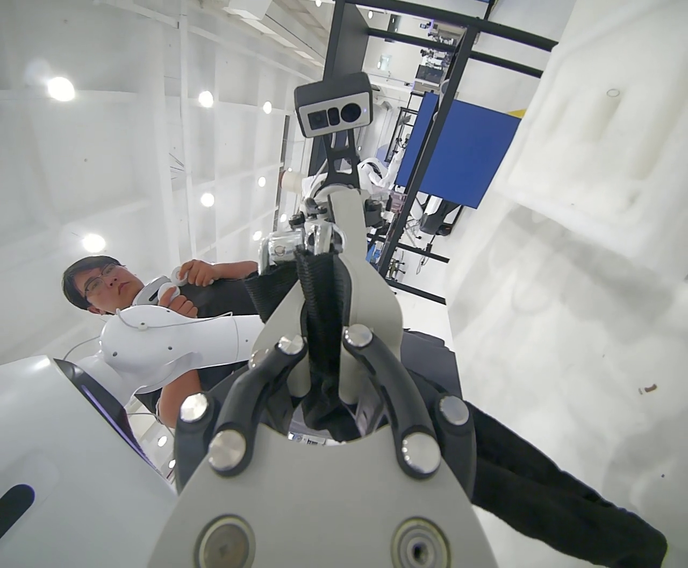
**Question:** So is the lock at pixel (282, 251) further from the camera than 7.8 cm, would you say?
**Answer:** yes

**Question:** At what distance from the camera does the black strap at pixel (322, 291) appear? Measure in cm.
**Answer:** The black strap at pixel (322, 291) is at a depth of 10 cm.

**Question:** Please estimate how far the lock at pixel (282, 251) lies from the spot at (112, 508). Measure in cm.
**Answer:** Taking depth into account, the lock at pixel (282, 251) and the spot at (112, 508) are 33 cm apart.

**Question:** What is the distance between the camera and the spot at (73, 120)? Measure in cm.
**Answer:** From where the picture was taken, the spot at (73, 120) is about 294 cm away.

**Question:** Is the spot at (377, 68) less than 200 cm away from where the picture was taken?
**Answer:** no

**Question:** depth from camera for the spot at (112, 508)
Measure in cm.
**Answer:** The camera's distance to the spot at (112, 508) comes out to 23 cm.

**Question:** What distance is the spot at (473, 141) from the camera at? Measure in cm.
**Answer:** The camera's distance to the spot at (473, 141) comes out to 170 cm.

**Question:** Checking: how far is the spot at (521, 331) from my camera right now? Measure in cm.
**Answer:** The photo places the spot at (521, 331) at a depth of 29 cm.

